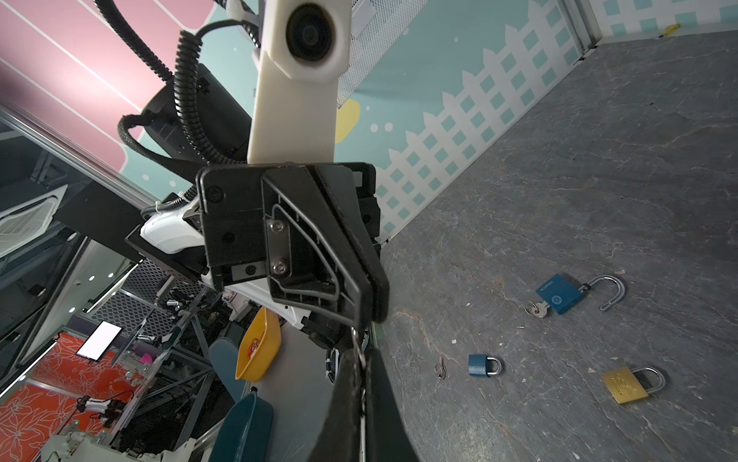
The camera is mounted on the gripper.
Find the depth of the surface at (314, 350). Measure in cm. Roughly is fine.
68 centimetres, roughly.
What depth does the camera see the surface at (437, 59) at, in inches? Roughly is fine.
I'd say 24 inches.
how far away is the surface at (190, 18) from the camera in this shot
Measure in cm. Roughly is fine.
About 54 centimetres.
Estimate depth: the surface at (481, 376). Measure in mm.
Looks like 345 millimetres.
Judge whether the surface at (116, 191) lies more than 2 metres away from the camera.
No.
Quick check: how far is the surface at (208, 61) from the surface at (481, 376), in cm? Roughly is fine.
About 76 centimetres, straight-line.
